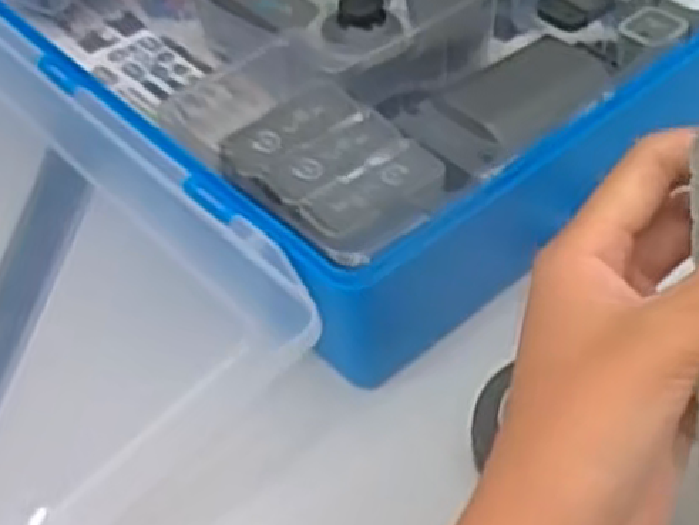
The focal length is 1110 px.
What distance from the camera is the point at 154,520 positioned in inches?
15.07

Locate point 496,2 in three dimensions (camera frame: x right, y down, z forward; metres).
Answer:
(0.069, -0.122, 0.514)

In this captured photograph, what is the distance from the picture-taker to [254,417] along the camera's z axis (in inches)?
15.90

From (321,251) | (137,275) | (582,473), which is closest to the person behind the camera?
(582,473)

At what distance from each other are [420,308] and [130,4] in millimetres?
294

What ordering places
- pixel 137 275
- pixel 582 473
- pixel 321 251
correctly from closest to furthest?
pixel 582 473 < pixel 321 251 < pixel 137 275

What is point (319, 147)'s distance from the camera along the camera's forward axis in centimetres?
41.9

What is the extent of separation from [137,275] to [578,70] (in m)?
0.215

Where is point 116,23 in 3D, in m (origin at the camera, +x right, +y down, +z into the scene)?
(-0.123, -0.127, 0.600)

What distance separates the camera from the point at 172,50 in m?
0.584

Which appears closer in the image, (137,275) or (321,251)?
(321,251)

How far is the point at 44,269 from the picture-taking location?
48.4cm

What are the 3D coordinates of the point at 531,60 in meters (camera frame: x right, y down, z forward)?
(0.083, -0.092, 0.497)

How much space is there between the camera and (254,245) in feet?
1.325

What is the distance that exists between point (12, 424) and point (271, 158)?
14.3 cm

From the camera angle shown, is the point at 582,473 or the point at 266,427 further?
the point at 266,427

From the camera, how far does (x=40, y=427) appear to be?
0.441 metres

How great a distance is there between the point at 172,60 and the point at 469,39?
0.534 feet

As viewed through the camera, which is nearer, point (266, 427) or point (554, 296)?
point (554, 296)

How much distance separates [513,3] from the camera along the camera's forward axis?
0.519 m

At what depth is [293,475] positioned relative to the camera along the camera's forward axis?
40.8cm

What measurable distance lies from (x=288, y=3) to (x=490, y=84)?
10.8 cm

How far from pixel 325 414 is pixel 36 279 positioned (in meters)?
0.146
